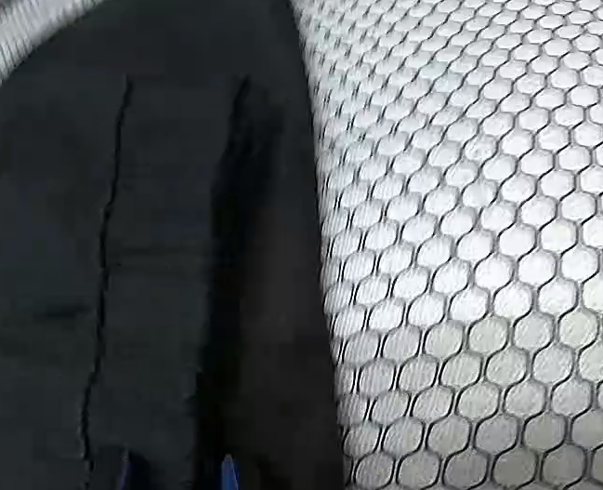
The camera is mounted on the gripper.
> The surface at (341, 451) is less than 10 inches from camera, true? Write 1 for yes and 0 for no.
1
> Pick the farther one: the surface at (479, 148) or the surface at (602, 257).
surface at (479, 148)
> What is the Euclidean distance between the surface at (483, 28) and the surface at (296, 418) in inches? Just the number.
5.7
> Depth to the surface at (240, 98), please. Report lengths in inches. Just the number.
7.4
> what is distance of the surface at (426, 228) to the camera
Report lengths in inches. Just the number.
6.2
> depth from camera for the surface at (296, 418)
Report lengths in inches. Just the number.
5.5
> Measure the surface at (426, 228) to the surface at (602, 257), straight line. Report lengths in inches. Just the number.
2.0
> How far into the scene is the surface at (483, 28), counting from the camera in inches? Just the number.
7.4
